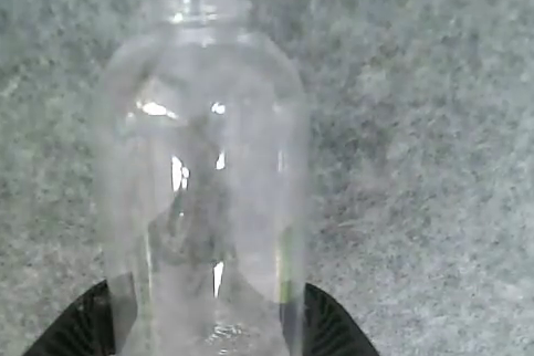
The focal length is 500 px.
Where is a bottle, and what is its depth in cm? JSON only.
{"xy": [200, 123], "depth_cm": 11.7}
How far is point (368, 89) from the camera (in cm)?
12.8
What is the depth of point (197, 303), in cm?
12.8
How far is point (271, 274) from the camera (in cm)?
13.2
